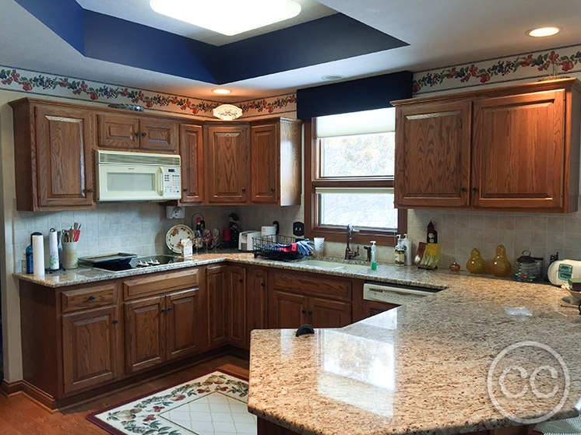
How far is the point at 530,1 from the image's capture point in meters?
2.24

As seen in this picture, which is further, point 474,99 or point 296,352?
point 474,99

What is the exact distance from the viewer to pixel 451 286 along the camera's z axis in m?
2.93

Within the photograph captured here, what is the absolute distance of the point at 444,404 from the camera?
1.35 metres

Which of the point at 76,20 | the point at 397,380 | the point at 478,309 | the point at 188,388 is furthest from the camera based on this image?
the point at 188,388

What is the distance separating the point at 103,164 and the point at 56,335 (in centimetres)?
127

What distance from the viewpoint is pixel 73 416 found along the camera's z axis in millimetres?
3150

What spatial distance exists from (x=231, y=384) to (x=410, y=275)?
1.58 metres

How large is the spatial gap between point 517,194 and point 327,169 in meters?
1.78

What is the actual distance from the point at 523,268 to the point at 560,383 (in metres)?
1.69

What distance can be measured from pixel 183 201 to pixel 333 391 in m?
3.07

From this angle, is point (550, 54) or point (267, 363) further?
point (550, 54)

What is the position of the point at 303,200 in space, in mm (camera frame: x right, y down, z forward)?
(120, -160, 4437)

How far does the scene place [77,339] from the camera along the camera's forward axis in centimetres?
325

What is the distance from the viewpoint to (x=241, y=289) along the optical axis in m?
4.11

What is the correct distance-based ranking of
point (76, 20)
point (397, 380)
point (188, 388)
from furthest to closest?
1. point (188, 388)
2. point (76, 20)
3. point (397, 380)

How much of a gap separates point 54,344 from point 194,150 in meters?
1.95

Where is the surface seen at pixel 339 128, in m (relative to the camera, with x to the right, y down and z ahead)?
(0.43, -0.79, 4.17)

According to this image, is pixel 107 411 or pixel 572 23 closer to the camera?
pixel 572 23

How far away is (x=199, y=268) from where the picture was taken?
3996 millimetres

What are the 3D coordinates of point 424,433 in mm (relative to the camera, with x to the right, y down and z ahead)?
(343, 553, 1214)

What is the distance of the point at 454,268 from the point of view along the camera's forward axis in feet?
11.2

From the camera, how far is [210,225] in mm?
4820
